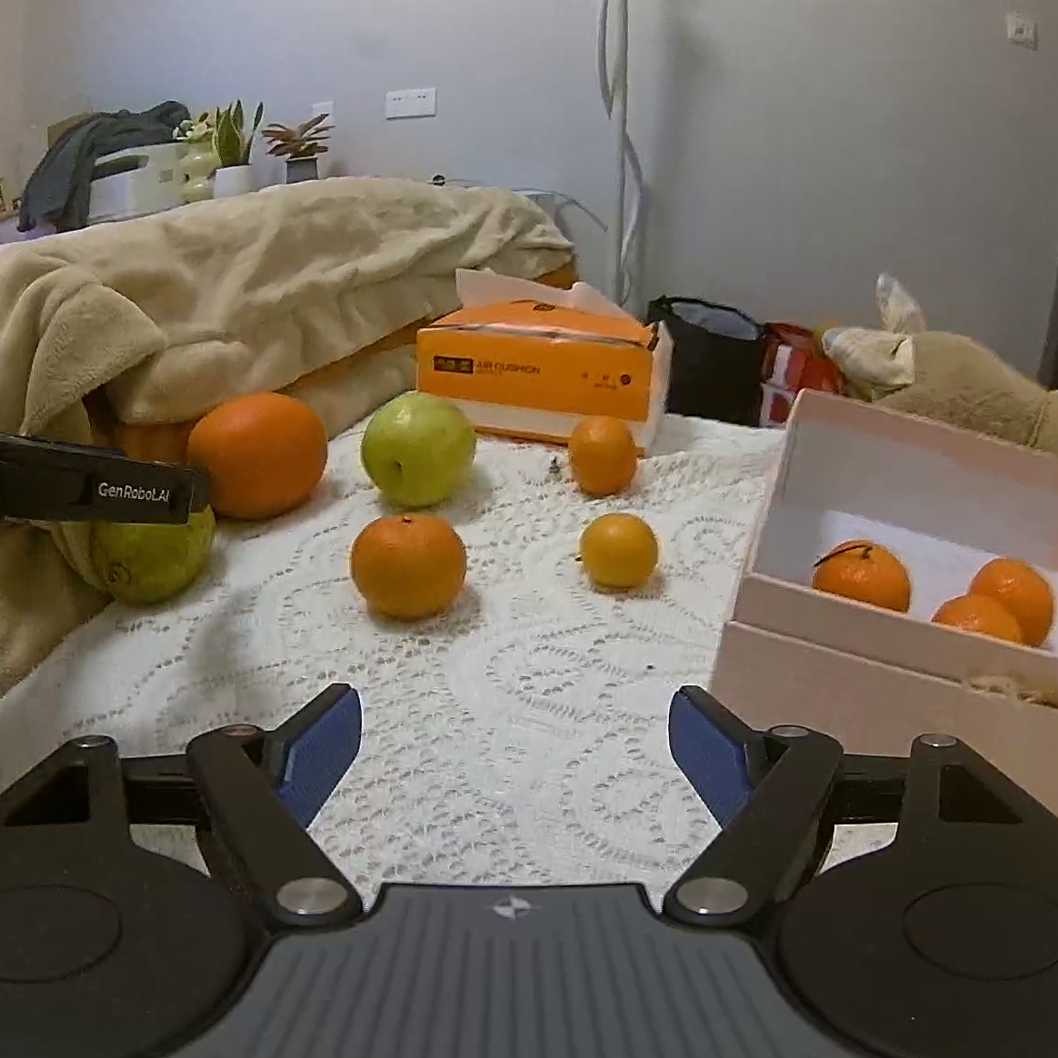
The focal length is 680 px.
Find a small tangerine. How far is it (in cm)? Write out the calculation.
Location: (603, 454)
Opposite edges: (596, 417), (611, 495)
Apparent size = √((611 − 596)² + (495 − 417)²) = 79 px
Real size ≈ 4.3 cm
Depth = focal length × real size / apparent size = 680 × 4.3 / 79 = 37.0 cm
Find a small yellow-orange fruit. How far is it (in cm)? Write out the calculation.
Location: (619, 549)
Opposite edges: (618, 511), (618, 593)
Apparent size = 593 − 511 = 82 px
Real size ≈ 3.5 cm
Depth = focal length × real size / apparent size = 680 × 3.5 / 82 = 29.0 cm
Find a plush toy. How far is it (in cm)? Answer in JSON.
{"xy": [1032, 404], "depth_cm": 30.7}
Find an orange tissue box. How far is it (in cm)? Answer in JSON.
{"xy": [531, 370], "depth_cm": 40.6}
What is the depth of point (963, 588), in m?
0.289
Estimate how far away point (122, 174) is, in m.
1.807
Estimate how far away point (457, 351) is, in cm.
41.6
